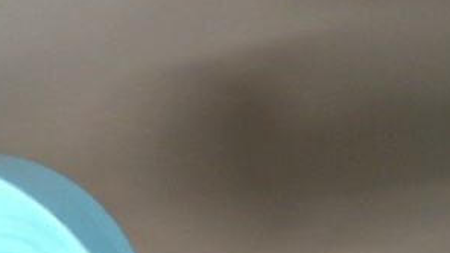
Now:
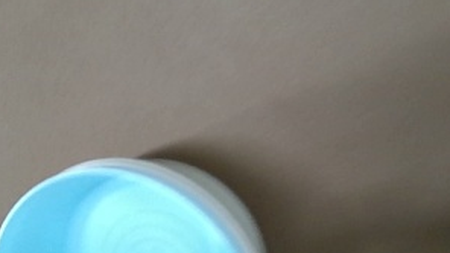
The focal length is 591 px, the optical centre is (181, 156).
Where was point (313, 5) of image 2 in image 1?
out of view
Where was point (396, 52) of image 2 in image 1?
out of view
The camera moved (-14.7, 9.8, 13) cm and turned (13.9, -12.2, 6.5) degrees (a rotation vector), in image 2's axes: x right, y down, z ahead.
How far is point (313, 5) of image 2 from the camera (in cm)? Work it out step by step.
In image 1: out of view, so can't triangulate
Estimated depth ≈ 24.2 cm
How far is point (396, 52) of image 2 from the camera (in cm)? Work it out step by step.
In image 1: out of view, so can't triangulate
Estimated depth ≈ 23.4 cm
